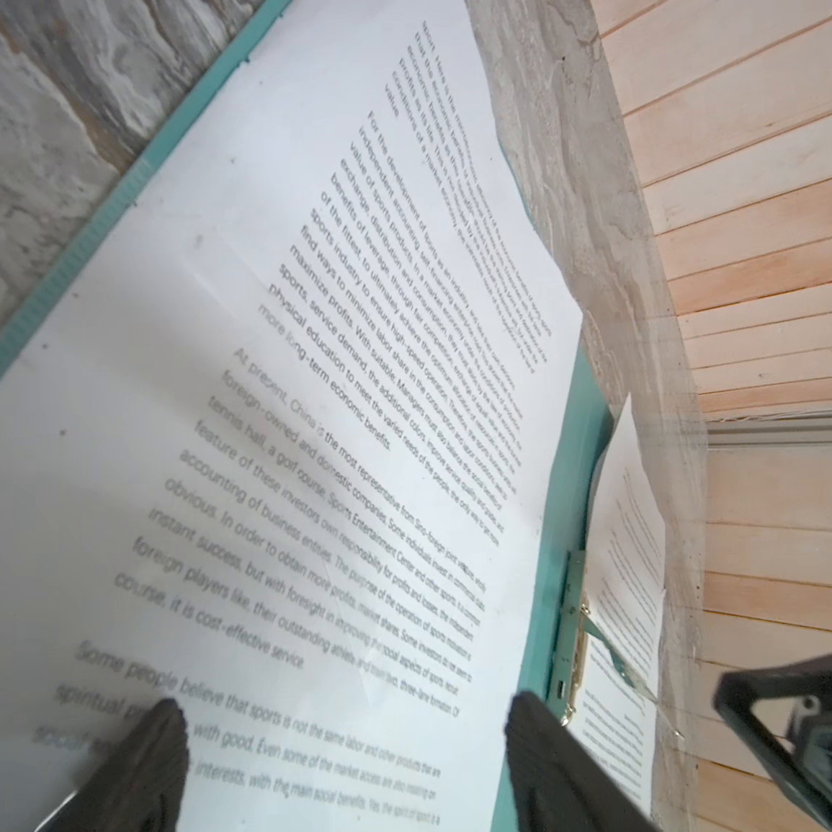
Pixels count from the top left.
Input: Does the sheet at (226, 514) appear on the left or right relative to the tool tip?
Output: left
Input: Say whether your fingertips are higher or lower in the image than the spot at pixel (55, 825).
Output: higher
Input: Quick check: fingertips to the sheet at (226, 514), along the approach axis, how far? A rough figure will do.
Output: roughly 0.03 m
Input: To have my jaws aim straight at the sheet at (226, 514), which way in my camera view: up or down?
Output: up
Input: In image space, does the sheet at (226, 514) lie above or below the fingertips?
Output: above
